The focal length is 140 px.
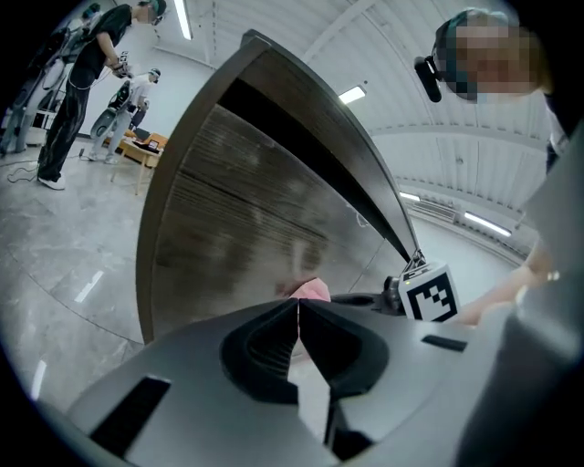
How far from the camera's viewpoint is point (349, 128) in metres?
0.135

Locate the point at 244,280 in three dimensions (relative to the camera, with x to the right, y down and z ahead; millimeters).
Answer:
(-60, 57, 156)

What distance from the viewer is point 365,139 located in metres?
0.151

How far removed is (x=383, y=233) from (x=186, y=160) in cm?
35.1

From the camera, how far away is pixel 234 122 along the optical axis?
88 mm

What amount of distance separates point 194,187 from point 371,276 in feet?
1.357

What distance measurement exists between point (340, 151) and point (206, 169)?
14.1cm

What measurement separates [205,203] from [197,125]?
65 millimetres

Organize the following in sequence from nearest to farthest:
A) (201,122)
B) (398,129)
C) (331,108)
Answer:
(201,122) → (331,108) → (398,129)

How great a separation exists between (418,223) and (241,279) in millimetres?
5117

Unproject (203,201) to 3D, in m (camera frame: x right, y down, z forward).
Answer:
(-0.077, -0.027, 0.104)

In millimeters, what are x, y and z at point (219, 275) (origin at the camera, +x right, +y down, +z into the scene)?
(-83, 47, 138)

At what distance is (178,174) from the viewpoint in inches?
3.37

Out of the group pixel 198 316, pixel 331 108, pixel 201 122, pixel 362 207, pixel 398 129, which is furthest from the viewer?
pixel 398 129

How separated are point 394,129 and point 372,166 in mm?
2965

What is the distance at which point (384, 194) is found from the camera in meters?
0.214

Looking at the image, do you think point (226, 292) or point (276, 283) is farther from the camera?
point (276, 283)

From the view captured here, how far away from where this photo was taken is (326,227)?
0.596 ft

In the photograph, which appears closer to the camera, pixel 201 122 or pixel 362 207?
pixel 201 122

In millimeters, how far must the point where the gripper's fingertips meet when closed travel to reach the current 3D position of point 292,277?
83

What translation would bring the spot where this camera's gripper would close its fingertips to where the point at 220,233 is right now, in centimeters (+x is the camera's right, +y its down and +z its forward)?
(-7.8, -5.3, 1.2)

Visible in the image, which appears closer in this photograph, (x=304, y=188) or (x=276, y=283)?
(x=304, y=188)

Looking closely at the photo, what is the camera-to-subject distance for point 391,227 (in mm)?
275

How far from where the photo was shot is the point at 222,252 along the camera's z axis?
0.424 ft

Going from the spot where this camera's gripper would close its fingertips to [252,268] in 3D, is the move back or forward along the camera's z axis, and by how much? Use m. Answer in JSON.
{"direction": "forward", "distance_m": 0.044}

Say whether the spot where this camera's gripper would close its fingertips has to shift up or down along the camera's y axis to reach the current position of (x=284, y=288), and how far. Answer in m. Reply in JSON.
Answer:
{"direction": "down", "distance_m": 0.029}

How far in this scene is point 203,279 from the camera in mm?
131
